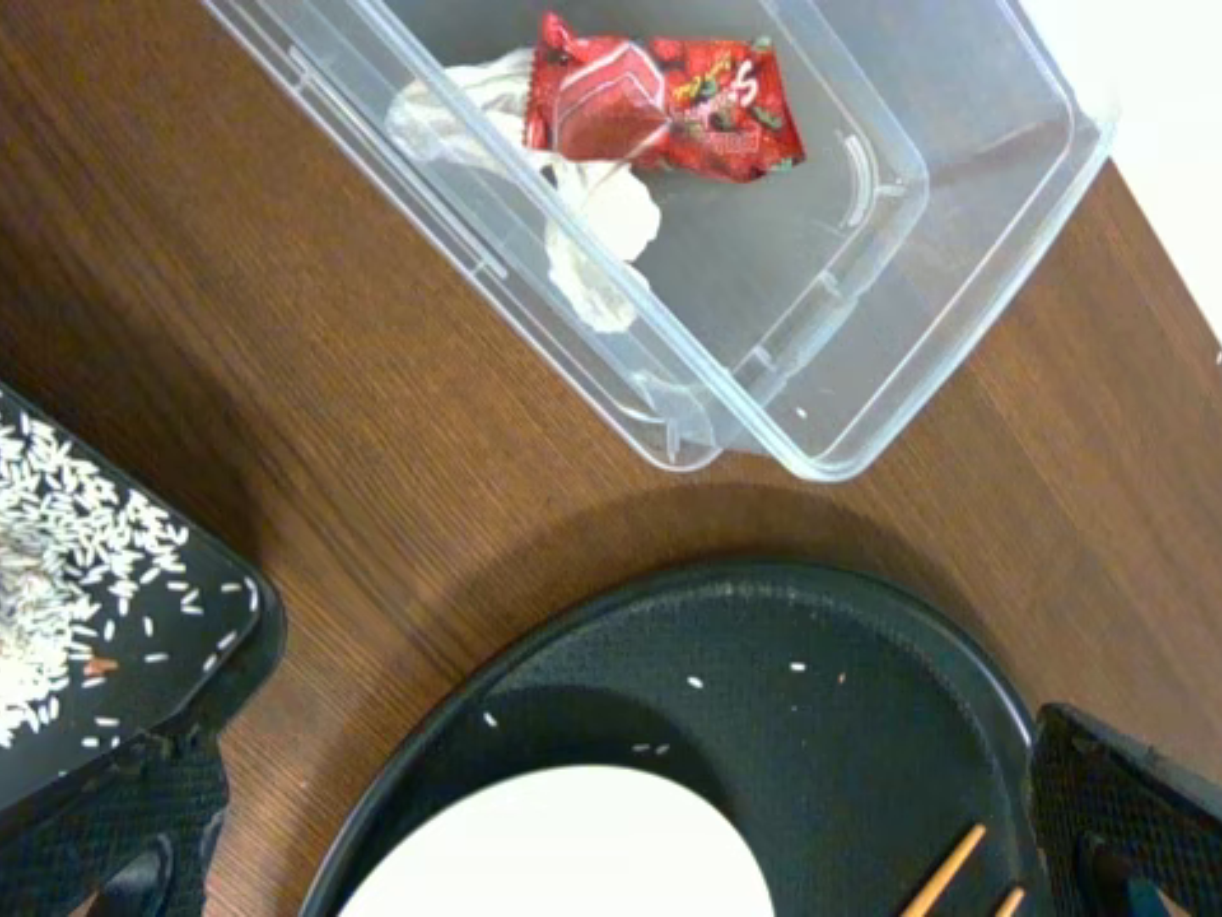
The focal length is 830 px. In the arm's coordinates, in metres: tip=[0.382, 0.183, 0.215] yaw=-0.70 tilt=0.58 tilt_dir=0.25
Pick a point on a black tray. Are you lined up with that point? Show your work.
Black tray: at (44, 852)
Spot straight below the gripper: (412, 553)
Gap right in the image ≈ -0.055 m
Gap up in the image ≈ 0.001 m
Image right, in the arm's axes = (cos(yaw), sin(yaw)) = (cos(-0.70), sin(-0.70)) = (0.765, -0.644)
Image up, in the arm's axes = (-sin(yaw), cos(yaw)) = (0.644, 0.765)
Move = gap right * image right + gap up * image up = -0.055 * (0.765, -0.644) + 0.001 * (0.644, 0.765) = (-0.041, 0.036) m
Target = tip + move = (0.382, 0.183) + (-0.041, 0.036) = (0.341, 0.219) m
Distance to move = sqrt((-0.041)^2 + 0.036^2) = 0.055 m
Lined up (within 0.02 m)? 0.055 >= 0.02, so no
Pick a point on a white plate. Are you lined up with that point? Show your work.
White plate: at (596, 841)
Spot straight below the gripper: (412, 553)
Gap right in the image ≈ 0.070 m
Gap up in the image ≈ -0.115 m
Image right, in the arm's axes = (cos(yaw), sin(yaw)) = (cos(-0.70), sin(-0.70)) = (0.765, -0.644)
Image up, in the arm's axes = (-sin(yaw), cos(yaw)) = (0.644, 0.765)
Move = gap right * image right + gap up * image up = 0.070 * (0.765, -0.644) + (-0.115) * (0.644, 0.765) = (-0.021, -0.133) m
Target = tip + move = (0.382, 0.183) + (-0.021, -0.133) = (0.361, 0.050) m
Distance to move = sqrt((-0.021)^2 + (-0.133)^2) = 0.135 m
Lined up (within 0.02 m)? 0.135 >= 0.02, so no
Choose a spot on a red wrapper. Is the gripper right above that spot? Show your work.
Red wrapper: at (670, 103)
Spot straight below the gripper: (412, 553)
Gap right in the image ≈ 0.088 m
Gap up in the image ≈ 0.168 m
Image right, in the arm's axes = (cos(yaw), sin(yaw)) = (cos(-0.70), sin(-0.70)) = (0.765, -0.644)
Image up, in the arm's axes = (-sin(yaw), cos(yaw)) = (0.644, 0.765)
Move = gap right * image right + gap up * image up = 0.088 * (0.765, -0.644) + 0.168 * (0.644, 0.765) = (0.176, 0.072) m
Target = tip + move = (0.382, 0.183) + (0.176, 0.072) = (0.558, 0.255) m
Distance to move = sqrt(0.176^2 + 0.072^2) = 0.190 m
Lined up (within 0.02 m)? 0.190 >= 0.02, so no
